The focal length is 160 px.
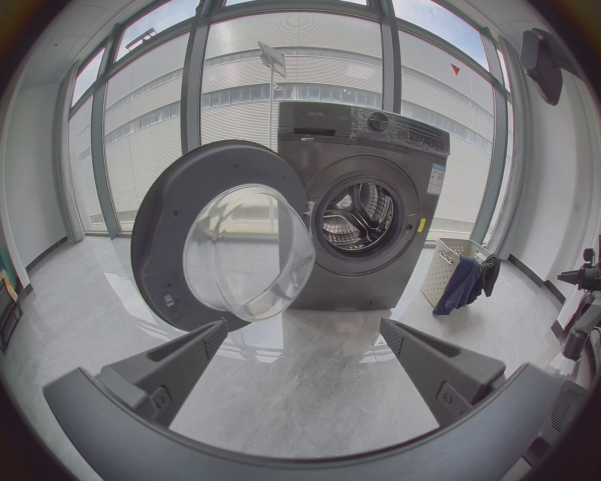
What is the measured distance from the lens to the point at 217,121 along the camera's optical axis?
3.254ft

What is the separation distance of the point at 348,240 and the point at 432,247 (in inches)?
54.08

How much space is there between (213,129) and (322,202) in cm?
116.0

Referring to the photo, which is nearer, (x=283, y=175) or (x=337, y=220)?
(x=283, y=175)

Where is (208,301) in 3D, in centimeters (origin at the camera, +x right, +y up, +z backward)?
(-18.1, -12.2, -28.6)

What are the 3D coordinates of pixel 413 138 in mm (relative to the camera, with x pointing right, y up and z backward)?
(351, 314, -388)

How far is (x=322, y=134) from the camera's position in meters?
0.415

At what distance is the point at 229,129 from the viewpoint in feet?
3.366

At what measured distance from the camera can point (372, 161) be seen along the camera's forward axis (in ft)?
1.453

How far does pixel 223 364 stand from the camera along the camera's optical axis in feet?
1.602

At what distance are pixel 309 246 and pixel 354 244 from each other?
12.80 inches

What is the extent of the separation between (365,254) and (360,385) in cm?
49.5

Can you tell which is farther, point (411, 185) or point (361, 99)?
point (361, 99)

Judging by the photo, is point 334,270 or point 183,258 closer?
point 183,258

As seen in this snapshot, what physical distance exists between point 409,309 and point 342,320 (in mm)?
396

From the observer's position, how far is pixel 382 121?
1.232 ft

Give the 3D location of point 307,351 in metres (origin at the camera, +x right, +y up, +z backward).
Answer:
(0.031, -0.442, -0.569)

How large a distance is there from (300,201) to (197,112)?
4.206ft

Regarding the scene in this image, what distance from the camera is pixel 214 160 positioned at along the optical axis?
22.7cm

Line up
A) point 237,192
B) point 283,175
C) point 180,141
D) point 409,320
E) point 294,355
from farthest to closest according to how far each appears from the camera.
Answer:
point 180,141
point 409,320
point 294,355
point 283,175
point 237,192

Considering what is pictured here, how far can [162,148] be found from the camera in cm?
103.0

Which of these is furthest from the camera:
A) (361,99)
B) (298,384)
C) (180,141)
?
(180,141)

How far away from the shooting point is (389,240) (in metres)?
0.578
